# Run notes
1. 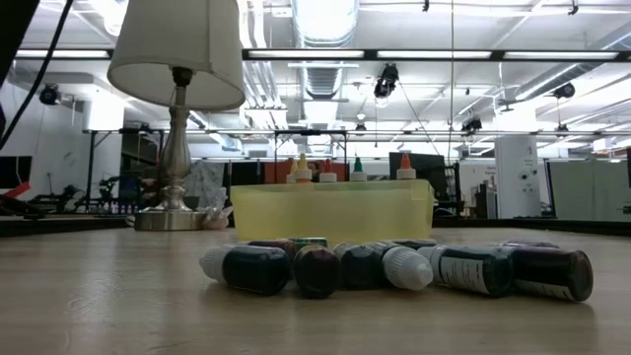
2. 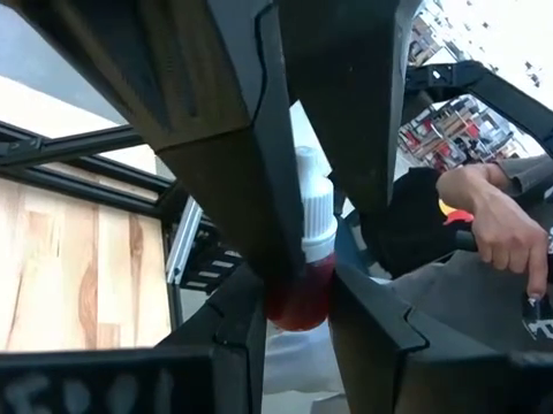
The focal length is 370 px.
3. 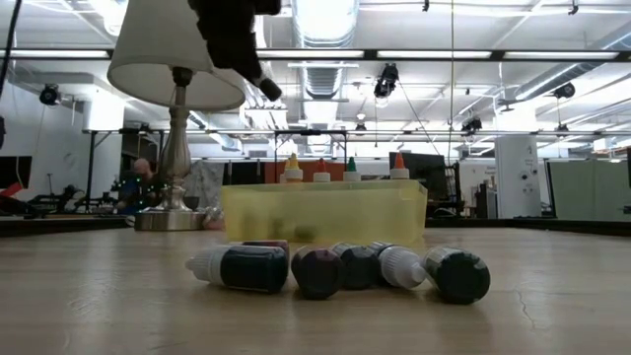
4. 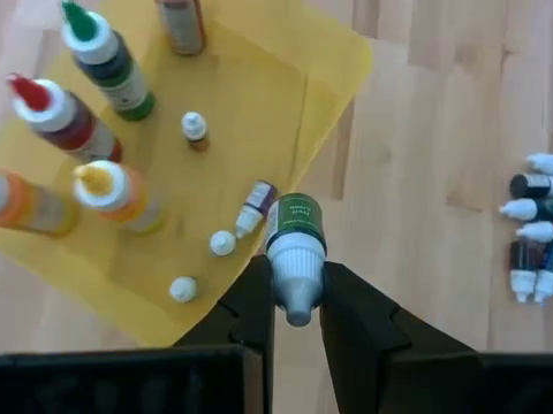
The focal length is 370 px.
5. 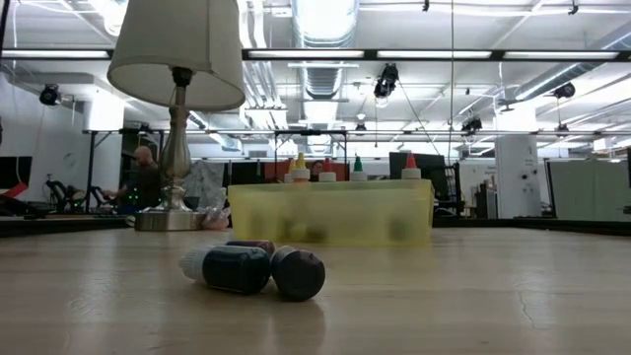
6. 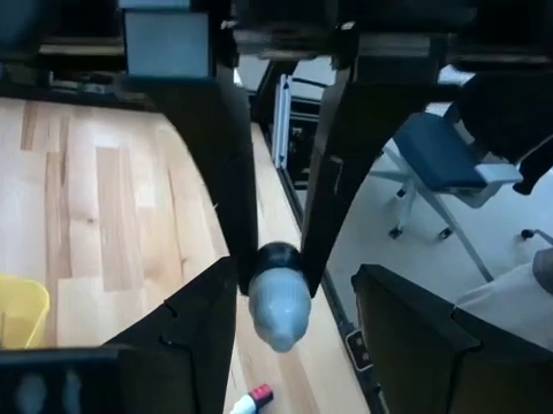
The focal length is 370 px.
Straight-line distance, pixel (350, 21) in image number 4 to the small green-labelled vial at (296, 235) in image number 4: 30.5 centimetres.
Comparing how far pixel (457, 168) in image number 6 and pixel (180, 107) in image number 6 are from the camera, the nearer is pixel (180, 107) in image number 6.
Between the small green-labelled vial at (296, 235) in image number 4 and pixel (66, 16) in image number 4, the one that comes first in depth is the small green-labelled vial at (296, 235) in image number 4.
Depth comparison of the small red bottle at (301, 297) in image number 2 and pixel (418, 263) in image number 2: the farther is pixel (418, 263) in image number 2.
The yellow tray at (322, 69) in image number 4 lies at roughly 32.1 centimetres from the camera.
